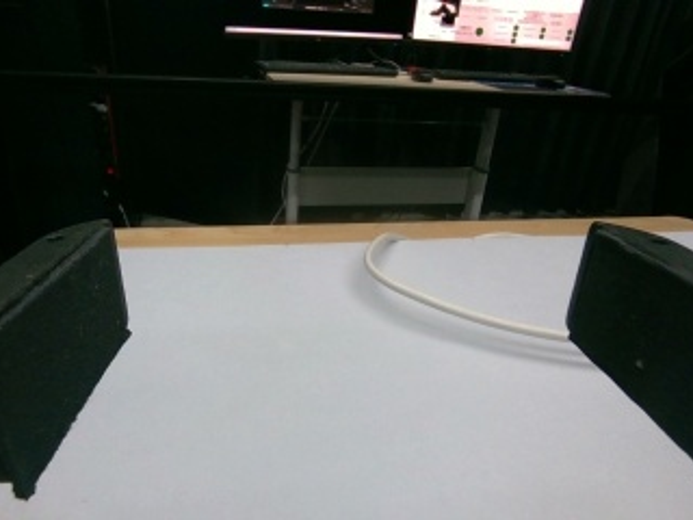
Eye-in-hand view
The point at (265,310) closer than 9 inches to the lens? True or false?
False
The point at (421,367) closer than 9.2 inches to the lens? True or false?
False
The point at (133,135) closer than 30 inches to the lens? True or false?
False
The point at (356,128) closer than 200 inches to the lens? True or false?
True
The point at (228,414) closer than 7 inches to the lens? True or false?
False
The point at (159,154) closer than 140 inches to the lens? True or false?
True
